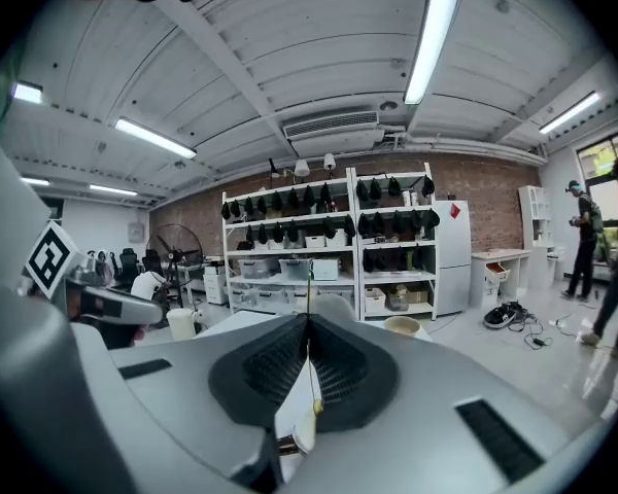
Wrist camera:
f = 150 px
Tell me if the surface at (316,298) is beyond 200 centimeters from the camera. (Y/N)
N.
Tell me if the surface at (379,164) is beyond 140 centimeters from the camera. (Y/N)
Y.
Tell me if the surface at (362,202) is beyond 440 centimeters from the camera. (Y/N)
N.
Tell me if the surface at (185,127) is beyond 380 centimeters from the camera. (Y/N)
N.
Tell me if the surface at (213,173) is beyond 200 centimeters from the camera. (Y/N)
Y.
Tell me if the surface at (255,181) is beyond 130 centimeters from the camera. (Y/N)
Y.
